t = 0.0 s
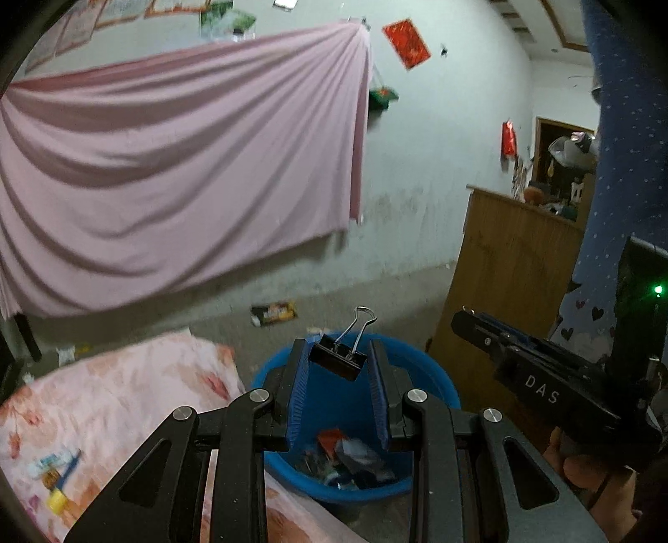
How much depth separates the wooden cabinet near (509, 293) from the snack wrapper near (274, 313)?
60.9 centimeters
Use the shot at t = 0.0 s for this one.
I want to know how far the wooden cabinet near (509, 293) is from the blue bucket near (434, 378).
45.4 centimeters
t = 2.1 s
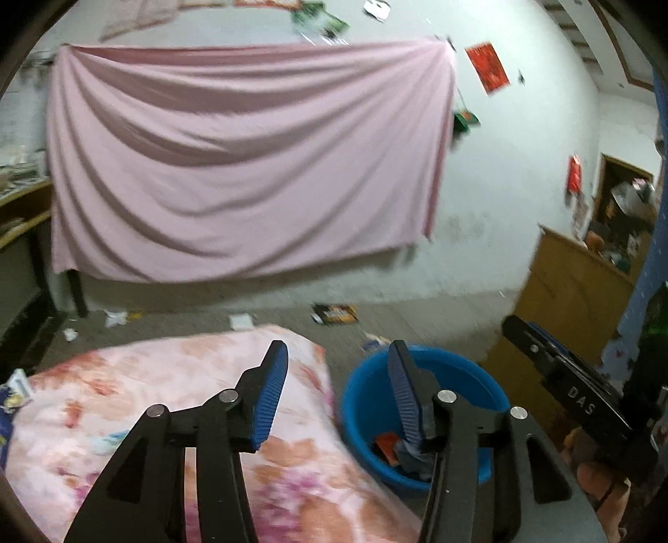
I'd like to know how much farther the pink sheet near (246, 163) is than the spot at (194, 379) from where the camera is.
58.8 centimeters
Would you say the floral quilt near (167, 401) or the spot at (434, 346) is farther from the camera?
The spot at (434, 346)
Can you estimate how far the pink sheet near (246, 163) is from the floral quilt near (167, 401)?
86.1 centimeters
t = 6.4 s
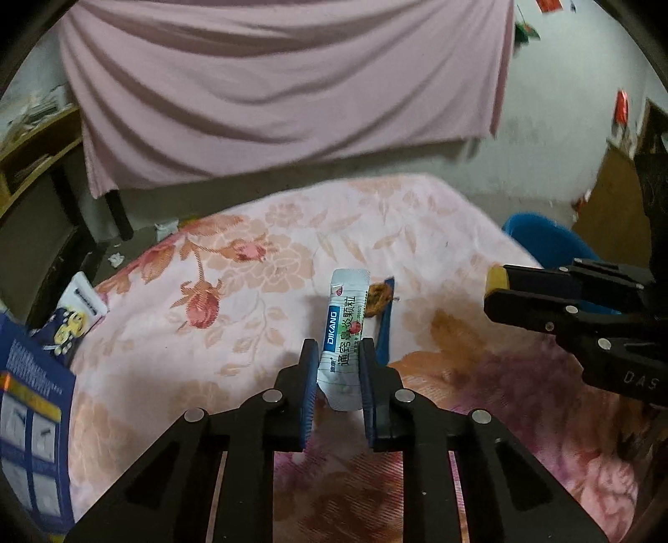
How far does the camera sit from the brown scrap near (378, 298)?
16.7 centimeters
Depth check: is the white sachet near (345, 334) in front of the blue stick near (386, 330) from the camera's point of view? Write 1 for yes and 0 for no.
1
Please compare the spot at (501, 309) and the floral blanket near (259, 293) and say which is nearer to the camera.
The spot at (501, 309)
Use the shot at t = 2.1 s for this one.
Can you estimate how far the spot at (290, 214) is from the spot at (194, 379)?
81.1 centimeters
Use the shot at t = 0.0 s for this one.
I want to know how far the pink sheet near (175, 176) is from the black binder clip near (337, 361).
95.2 centimeters
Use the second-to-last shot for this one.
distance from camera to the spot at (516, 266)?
177.2 centimeters
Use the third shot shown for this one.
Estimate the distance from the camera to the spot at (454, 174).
119.2 centimeters
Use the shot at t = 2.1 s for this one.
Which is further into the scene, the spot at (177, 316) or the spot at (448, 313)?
The spot at (448, 313)
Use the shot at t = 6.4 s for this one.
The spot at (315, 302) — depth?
16.6 centimeters
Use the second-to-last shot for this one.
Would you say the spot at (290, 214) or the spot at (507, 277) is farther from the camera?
The spot at (507, 277)
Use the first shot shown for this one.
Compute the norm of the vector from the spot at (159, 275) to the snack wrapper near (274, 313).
57.5 centimeters
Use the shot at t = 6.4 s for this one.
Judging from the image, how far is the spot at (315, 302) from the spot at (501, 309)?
11.2 centimeters
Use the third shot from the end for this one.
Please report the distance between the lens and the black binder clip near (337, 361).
11.6 centimeters
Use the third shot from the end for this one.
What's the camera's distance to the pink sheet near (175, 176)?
74.3 centimeters
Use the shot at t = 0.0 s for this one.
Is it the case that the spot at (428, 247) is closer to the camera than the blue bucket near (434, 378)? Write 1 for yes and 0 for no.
0
